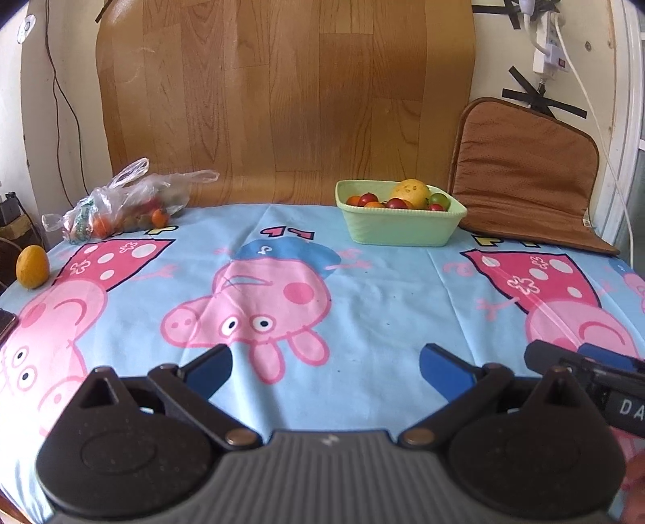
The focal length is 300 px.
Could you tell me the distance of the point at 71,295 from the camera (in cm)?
27.2

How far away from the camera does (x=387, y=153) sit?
514mm

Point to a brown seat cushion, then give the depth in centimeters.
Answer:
(524, 169), 47.5 centimeters

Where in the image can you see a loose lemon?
(32, 267)

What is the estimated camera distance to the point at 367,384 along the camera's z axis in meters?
0.201

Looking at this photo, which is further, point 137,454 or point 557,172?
point 557,172

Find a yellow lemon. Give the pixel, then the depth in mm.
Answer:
(410,190), 433 mm

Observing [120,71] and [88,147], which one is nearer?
[120,71]

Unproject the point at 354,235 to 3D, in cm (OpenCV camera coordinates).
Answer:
(3.2, -5.3, 38.0)

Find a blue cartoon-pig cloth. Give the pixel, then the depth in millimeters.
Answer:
(363, 306), 275 millimeters

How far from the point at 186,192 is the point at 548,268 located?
1.956 feet

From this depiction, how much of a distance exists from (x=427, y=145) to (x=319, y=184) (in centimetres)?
21.8

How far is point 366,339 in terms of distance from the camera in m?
0.238

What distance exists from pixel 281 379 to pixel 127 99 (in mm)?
643

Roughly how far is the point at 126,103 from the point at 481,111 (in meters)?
0.710

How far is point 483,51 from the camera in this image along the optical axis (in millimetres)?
377

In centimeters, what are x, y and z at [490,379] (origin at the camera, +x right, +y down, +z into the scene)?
(4.7, 3.0, 7.6)

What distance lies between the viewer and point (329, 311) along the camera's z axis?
26.8 centimetres

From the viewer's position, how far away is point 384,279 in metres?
0.311

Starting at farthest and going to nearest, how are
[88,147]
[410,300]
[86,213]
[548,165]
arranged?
[88,147]
[548,165]
[86,213]
[410,300]

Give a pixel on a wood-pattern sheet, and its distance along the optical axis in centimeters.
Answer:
[281, 100], 45.7 centimeters

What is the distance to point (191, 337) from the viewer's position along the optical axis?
0.233 metres

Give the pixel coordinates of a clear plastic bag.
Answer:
(120, 201)
